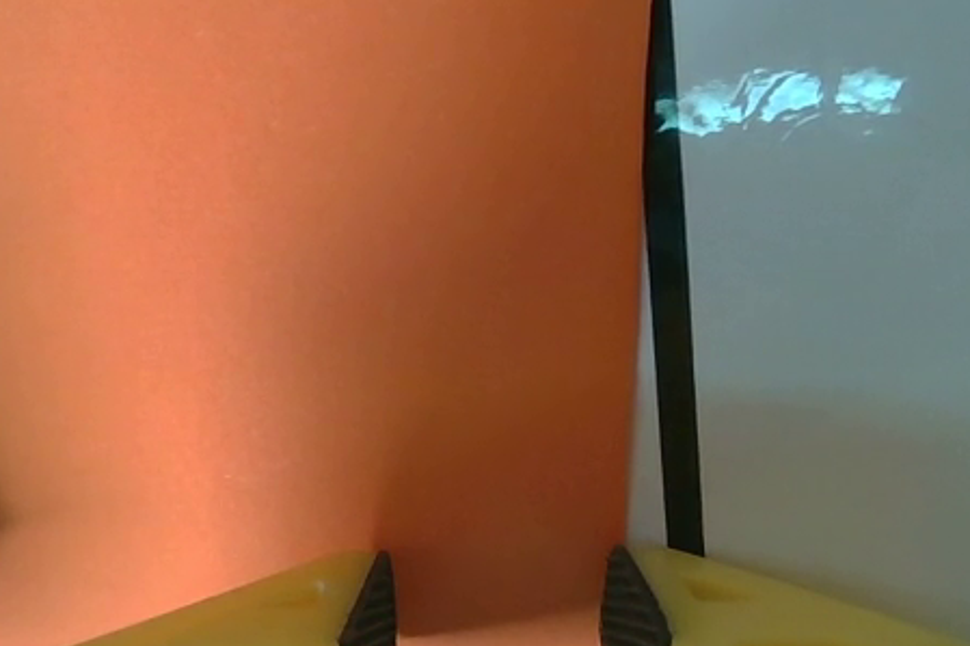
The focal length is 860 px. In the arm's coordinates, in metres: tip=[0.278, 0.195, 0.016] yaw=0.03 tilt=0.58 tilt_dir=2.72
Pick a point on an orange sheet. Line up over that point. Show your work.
Orange sheet: at (238, 52)
Spot straight below the gripper: (504, 591)
Error right in the image ≈ -0.026 m
Error up in the image ≈ 0.058 m
Image right, in the arm's axes = (cos(yaw), sin(yaw)) = (cos(0.03), sin(0.03)) = (1.000, 0.030)
Image up, in the arm's axes = (-sin(yaw), cos(yaw)) = (-0.030, 1.000)
Move = error right × image right + error up × image up = -0.026 × (1.000, 0.030) + 0.058 × (-0.030, 1.000) = (-0.028, 0.057) m
Target = tip + move = (0.278, 0.195) + (-0.028, 0.057) = (0.250, 0.252) m
Distance to move = √((-0.028)² + 0.057²) = 0.064 m
Lined up before moving (within 0.02 m)? 0.064 ≥ 0.02, so no
